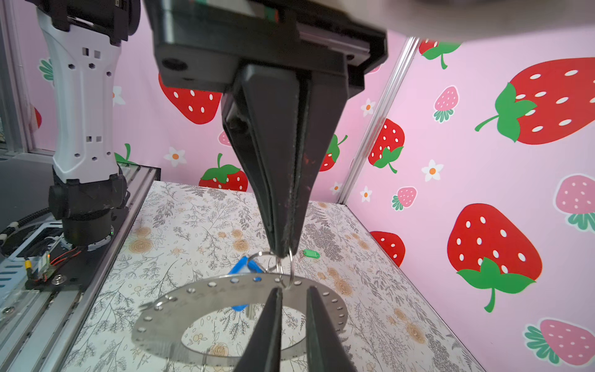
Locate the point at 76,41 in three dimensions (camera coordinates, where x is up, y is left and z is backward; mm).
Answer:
(151, 251, -240)

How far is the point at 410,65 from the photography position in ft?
2.434

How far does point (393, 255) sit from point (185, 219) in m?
0.652

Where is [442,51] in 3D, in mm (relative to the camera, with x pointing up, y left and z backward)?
(377, -460, -646)

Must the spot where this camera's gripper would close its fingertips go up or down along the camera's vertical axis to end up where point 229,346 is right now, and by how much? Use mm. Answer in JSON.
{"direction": "down", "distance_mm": 191}

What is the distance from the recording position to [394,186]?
2.423ft

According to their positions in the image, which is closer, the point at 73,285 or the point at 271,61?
the point at 271,61

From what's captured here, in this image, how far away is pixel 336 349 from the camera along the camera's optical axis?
61 millimetres

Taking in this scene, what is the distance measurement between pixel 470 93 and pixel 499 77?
0.061 meters

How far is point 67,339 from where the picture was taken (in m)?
0.271

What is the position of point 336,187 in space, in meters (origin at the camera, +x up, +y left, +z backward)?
(-0.027, -0.188, -0.931)

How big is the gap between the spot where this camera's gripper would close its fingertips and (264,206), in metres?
0.043

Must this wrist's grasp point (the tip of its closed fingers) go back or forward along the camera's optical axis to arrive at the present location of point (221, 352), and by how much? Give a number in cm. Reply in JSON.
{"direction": "forward", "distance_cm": 22.1}

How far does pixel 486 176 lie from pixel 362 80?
23.19 inches

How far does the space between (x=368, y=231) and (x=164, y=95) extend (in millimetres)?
809

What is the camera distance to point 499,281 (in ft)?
1.520

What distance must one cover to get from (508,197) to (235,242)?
2.097 ft

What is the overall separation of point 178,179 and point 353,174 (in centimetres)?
67.4

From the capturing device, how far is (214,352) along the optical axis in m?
0.312

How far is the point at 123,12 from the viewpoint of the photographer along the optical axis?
25.6 centimetres

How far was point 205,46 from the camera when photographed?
0.213 ft

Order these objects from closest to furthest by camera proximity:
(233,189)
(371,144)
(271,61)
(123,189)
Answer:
(271,61) < (123,189) < (233,189) < (371,144)

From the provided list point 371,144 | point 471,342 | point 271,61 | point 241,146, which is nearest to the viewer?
point 271,61

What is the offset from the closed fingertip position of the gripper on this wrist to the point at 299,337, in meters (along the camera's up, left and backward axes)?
(-0.211, -0.011, -0.278)

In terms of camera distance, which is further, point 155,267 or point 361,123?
point 361,123

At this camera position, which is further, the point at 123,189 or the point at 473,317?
the point at 473,317

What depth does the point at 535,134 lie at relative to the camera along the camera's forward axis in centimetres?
44.6
